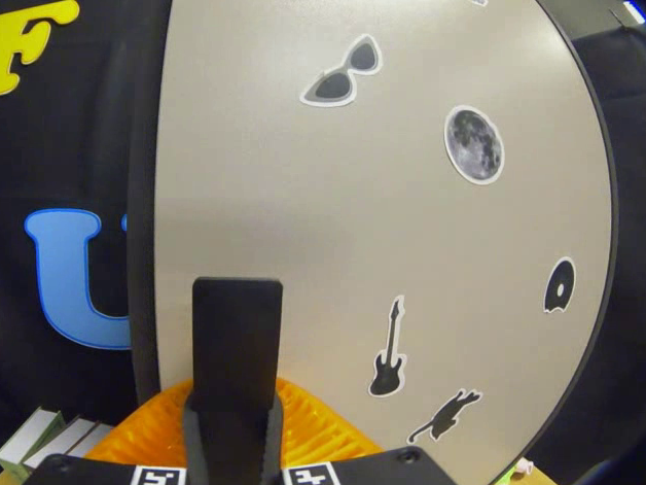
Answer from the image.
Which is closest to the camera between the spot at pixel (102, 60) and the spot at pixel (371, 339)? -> Should be the spot at pixel (371, 339).
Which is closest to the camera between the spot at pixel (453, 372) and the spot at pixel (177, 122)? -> Should be the spot at pixel (177, 122).
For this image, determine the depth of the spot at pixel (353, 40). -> It's 0.141 m away.
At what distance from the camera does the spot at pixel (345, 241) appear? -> Its depth is about 0.145 m.
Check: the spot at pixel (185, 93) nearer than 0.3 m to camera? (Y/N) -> Y
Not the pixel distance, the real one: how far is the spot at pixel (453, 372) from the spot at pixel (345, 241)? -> Roughly 0.113 m in a straight line.
